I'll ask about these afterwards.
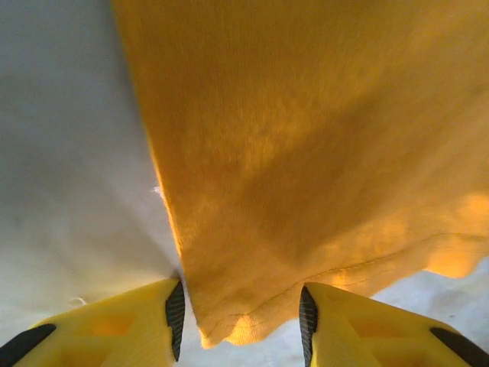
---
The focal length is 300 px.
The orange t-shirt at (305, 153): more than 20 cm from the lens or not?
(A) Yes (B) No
B

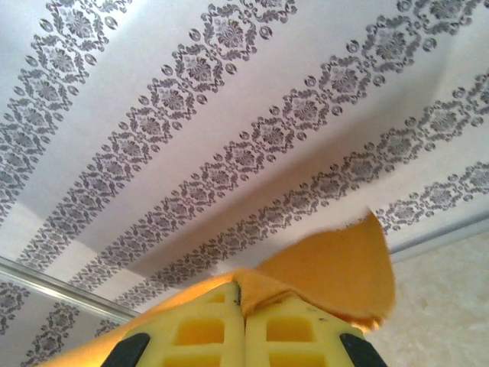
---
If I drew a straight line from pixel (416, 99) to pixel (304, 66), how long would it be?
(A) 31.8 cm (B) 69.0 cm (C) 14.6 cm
C

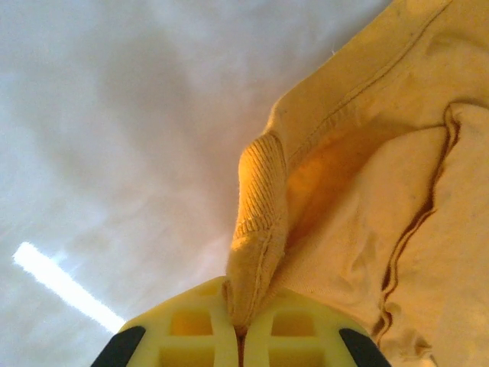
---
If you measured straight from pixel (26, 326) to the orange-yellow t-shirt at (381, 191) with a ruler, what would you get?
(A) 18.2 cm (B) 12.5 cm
A

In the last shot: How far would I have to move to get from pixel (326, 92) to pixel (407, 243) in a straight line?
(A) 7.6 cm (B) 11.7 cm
B

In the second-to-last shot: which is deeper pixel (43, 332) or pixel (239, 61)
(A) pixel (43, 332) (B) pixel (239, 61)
A

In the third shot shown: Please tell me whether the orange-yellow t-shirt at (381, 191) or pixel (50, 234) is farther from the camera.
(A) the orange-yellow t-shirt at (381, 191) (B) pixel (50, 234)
A

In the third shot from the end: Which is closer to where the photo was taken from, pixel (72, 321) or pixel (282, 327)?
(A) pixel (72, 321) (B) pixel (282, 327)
A

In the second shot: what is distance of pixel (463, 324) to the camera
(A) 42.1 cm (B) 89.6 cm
A

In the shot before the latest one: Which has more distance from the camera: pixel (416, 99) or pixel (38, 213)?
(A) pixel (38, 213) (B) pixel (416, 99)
A

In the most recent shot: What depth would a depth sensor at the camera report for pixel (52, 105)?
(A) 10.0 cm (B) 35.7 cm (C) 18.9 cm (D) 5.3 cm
A

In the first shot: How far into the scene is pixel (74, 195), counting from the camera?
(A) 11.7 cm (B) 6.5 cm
B

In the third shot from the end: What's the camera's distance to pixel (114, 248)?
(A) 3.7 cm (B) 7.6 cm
B

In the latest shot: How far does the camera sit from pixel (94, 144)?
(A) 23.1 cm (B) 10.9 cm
B

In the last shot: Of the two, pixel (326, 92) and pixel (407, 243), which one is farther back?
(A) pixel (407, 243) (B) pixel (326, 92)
A

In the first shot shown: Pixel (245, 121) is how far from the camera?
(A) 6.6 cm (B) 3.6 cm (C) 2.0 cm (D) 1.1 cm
A

